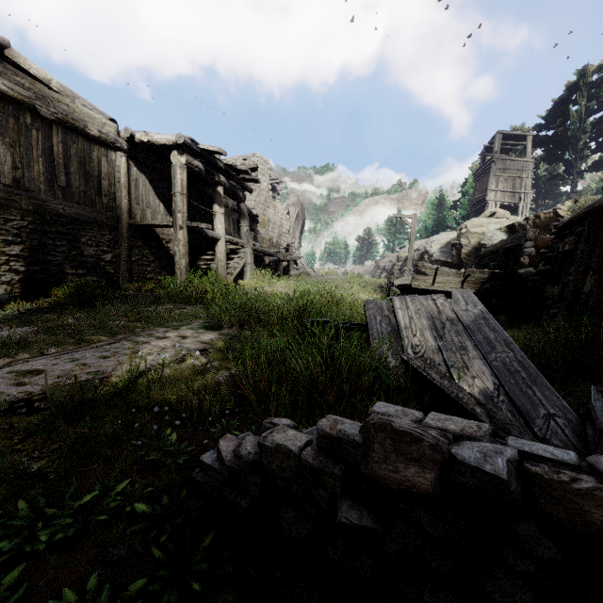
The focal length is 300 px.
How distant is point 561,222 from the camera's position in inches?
298

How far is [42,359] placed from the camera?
11.1ft

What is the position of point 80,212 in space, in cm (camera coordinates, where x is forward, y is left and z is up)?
(845, 619, 250)

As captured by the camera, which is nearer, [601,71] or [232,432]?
[232,432]

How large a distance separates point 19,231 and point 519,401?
9.89 m

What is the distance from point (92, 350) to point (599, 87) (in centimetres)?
4098

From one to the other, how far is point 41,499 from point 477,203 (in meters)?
33.4

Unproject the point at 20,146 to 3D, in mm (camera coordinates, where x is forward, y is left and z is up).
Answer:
(7137, 6657, 3669)

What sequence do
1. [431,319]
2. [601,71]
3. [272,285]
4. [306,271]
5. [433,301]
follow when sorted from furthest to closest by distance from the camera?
[601,71] → [306,271] → [272,285] → [433,301] → [431,319]

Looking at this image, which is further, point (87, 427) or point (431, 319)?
point (431, 319)

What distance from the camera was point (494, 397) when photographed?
2641 mm

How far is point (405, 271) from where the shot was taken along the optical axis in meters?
19.7

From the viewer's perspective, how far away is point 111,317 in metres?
5.23

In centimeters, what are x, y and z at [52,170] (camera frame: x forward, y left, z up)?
(782, 646, 341)

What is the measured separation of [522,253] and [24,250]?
14.0 m

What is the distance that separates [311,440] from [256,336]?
11.3 feet

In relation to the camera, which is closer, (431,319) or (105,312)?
(431,319)

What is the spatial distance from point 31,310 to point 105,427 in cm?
538

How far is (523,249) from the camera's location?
991 cm

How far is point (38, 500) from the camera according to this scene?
156 centimetres

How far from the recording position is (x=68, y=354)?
140 inches

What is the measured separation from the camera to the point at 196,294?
7922mm

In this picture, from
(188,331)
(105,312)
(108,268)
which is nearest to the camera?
(188,331)
